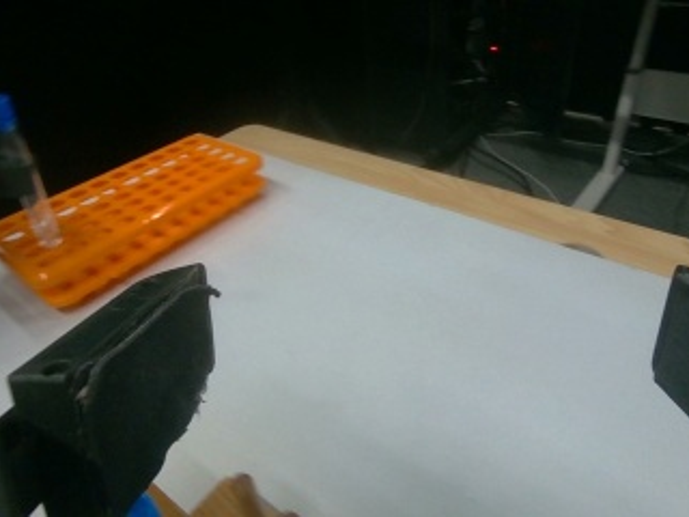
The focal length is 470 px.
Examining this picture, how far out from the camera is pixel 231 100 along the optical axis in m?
1.487

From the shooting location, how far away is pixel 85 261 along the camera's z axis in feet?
1.327

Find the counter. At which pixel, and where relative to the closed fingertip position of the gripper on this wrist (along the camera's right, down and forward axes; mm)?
[414, 324], offset (36, 45, 250)

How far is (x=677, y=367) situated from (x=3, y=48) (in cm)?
114.5

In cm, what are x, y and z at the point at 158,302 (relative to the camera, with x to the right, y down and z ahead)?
(-2.9, 0.7, 7.6)

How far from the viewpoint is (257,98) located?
1.597 meters

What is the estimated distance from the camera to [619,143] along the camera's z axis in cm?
152.7

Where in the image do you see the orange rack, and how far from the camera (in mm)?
(134,220), 436 mm

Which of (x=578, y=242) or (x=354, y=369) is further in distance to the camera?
(x=578, y=242)

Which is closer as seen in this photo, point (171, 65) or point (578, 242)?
point (578, 242)

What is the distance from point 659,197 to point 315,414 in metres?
1.661

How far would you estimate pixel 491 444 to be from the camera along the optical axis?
277mm

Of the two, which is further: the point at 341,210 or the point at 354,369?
the point at 341,210

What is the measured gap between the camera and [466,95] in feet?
5.905

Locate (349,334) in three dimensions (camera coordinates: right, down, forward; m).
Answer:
(0.005, 0.059, 0.361)

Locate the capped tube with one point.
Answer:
(26, 177)

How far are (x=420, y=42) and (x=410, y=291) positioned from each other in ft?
4.322

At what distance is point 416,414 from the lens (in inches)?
11.83

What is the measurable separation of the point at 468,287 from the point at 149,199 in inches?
12.20

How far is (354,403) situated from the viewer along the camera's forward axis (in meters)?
0.313
